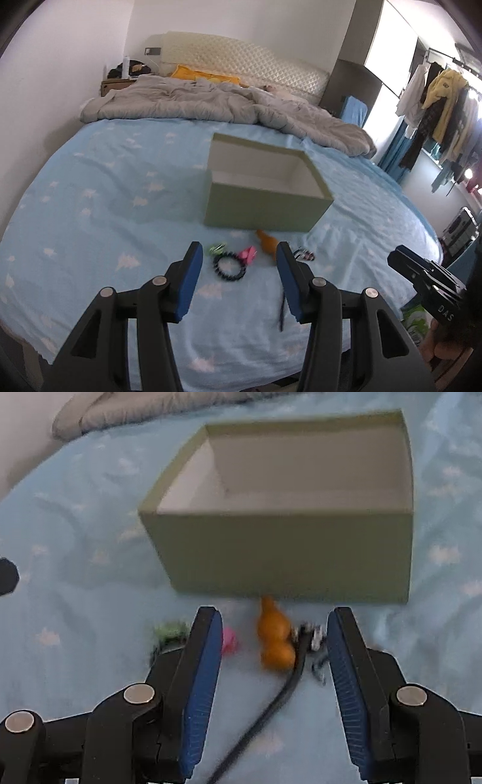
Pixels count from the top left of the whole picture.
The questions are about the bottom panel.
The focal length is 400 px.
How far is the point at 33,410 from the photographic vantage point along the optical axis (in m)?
1.247

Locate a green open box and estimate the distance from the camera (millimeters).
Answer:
[293, 550], 324 millimeters

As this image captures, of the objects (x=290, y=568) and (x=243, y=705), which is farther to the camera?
(x=290, y=568)

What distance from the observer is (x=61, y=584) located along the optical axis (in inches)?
18.60

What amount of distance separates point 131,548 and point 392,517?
332mm

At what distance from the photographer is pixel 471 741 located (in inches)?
2.68

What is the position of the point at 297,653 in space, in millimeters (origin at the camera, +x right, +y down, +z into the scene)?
(44, 54, 320)

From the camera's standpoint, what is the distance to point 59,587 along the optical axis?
18.47 inches

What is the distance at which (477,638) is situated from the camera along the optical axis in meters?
0.290

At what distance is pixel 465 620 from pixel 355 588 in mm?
102

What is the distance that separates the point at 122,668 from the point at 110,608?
8.7 cm

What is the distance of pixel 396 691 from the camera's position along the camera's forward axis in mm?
83

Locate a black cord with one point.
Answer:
[264,719]

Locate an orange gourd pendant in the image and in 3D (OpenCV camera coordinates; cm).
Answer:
(276, 635), at (2.8, 3.9, 32.6)

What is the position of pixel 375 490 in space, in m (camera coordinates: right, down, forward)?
(0.162, -0.114, 0.454)

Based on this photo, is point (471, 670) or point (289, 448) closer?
point (471, 670)

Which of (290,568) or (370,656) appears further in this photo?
(290,568)

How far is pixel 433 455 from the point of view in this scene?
0.479 meters

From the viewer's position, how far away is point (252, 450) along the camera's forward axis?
1.503ft

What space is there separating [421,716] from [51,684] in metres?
0.368
